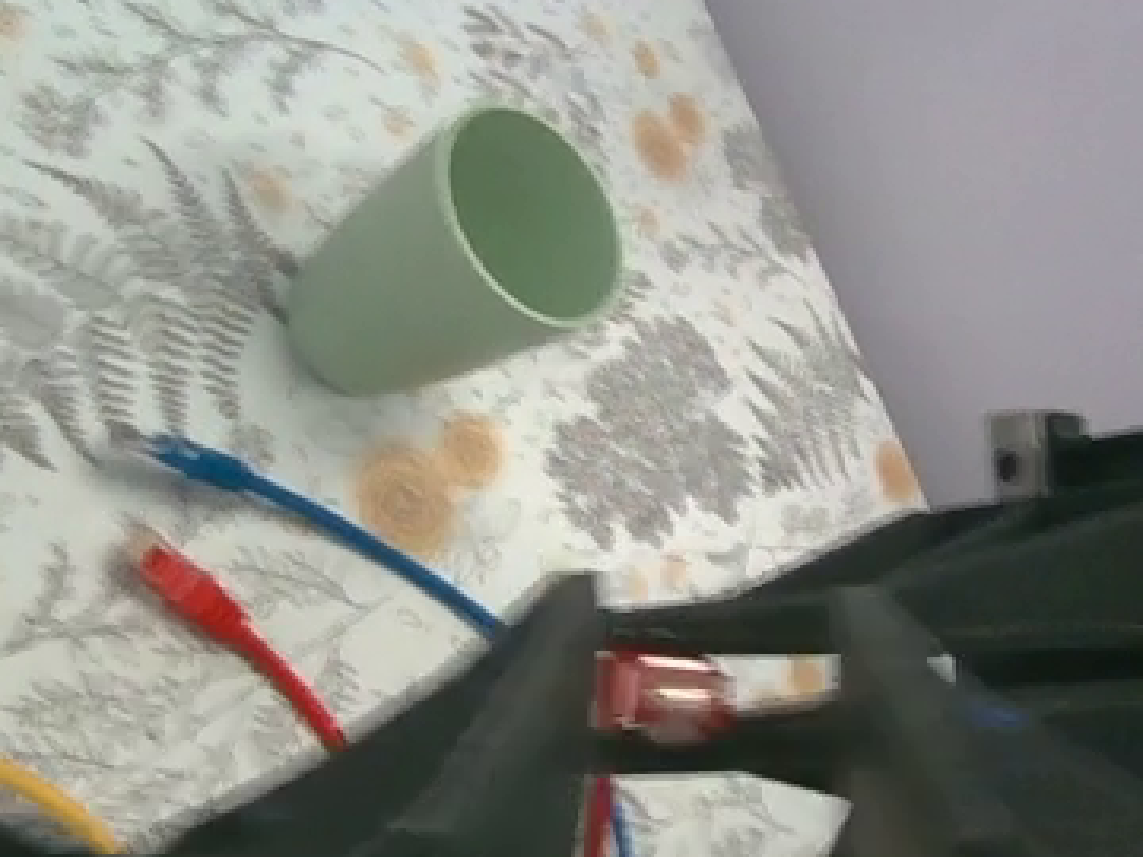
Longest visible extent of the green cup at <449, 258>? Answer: About 119 millimeters.
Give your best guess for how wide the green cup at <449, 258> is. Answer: About 68 millimeters.
